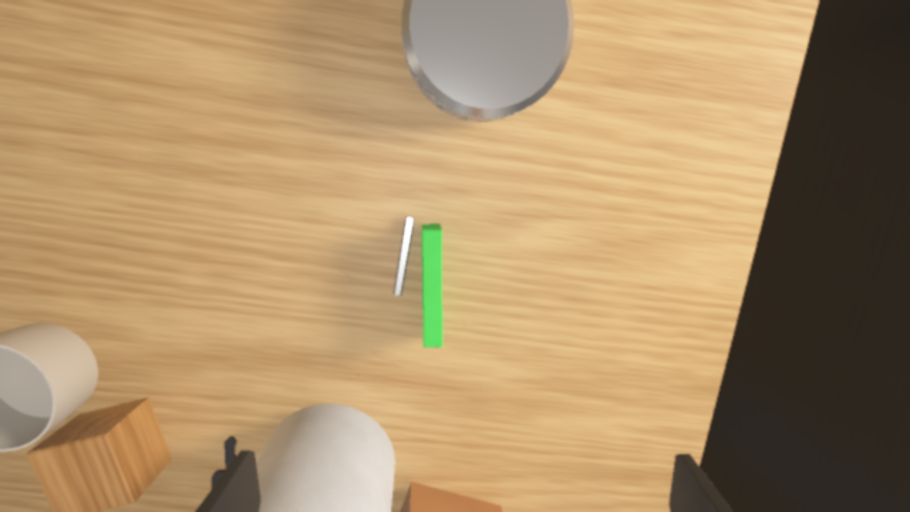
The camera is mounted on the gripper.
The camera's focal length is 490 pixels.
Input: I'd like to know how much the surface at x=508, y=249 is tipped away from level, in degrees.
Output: 0°
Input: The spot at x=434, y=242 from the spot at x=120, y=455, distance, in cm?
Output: 20 cm
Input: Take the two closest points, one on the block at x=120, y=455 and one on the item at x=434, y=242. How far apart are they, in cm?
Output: 17 cm
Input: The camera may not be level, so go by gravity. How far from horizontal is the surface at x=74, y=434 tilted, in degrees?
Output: 90°
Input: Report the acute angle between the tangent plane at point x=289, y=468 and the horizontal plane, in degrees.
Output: 90°
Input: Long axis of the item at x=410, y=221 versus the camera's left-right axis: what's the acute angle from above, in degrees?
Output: 80°
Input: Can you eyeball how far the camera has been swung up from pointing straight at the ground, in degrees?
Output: 11°
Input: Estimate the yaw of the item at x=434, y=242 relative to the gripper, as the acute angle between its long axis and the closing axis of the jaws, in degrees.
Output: 90°
